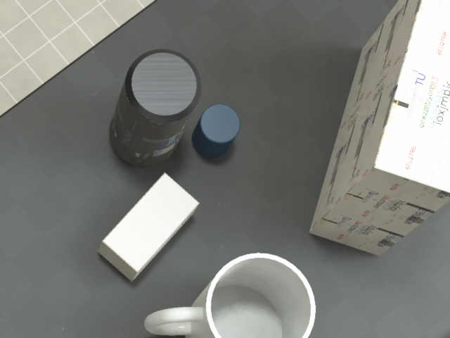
- Guess how far the mug near (245, 303) is from the lens.
- 1.28 m.
- How far away from the viewer does the box near (148, 227) sit?
- 1.25 m.
- Report the depth value at the cylinder near (216, 131).
- 1.26 m.
- What is the depth value of point (331, 292)?
- 1.30 m.
- From where this photo was taken, how far away is the can near (154, 107)?
- 1.17 m.
- Distance between the box near (148, 227) and the can near (154, 107) please
- 0.11 m.
- Checking: how far is point (391, 0) from my camera right now?
- 1.36 m.
